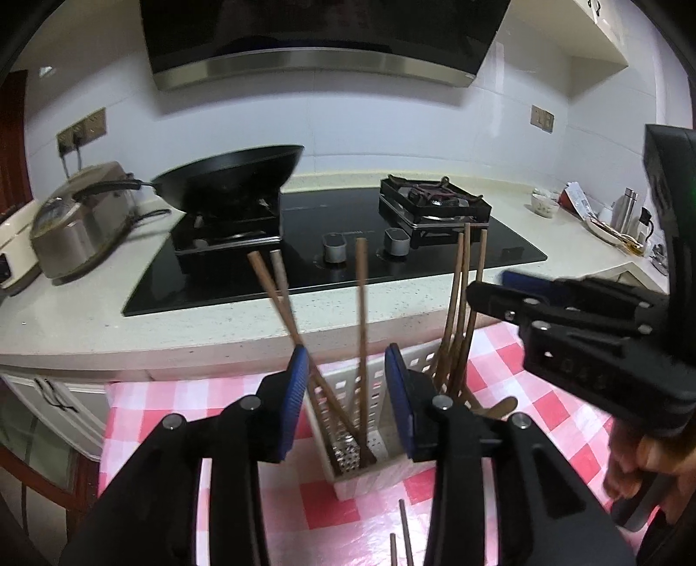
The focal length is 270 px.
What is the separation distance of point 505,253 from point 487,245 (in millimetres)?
41

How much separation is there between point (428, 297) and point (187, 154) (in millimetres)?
757

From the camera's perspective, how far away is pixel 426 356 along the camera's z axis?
226 mm

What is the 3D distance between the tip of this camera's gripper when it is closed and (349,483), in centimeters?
9.7

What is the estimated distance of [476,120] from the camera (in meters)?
0.76

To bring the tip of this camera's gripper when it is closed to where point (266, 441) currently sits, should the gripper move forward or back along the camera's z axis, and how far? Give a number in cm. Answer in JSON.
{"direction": "back", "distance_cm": 6.0}

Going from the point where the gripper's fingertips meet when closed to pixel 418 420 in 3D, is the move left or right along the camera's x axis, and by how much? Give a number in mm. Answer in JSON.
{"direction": "right", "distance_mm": 24}

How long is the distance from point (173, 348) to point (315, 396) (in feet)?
0.67

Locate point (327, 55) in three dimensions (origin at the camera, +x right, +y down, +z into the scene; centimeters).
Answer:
(-4.8, -58.1, 49.0)

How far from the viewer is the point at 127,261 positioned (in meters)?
0.43

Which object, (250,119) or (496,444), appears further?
(250,119)

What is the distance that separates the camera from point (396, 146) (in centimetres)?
77.3

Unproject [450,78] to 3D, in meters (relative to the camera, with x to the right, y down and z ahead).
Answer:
(0.310, -0.625, 0.580)

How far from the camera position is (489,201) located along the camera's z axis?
0.76 meters

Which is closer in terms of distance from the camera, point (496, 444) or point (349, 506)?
point (496, 444)

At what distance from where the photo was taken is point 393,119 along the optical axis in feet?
2.34

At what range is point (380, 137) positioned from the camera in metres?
0.74

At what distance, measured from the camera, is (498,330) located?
42.7 centimetres

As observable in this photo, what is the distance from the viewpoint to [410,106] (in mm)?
697

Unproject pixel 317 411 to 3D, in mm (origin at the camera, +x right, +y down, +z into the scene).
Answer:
(-22, 95, 189)

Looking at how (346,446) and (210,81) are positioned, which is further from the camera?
(210,81)

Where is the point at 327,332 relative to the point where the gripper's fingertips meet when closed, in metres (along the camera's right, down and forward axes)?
(-0.022, 0.018, 0.177)

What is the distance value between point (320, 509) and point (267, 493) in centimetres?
6.1

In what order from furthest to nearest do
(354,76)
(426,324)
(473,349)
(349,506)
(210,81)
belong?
(354,76) → (210,81) → (473,349) → (426,324) → (349,506)

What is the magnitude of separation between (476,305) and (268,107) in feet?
2.47

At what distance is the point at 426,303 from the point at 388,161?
2.046 ft

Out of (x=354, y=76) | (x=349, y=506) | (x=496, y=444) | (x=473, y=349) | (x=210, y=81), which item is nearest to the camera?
(x=496, y=444)
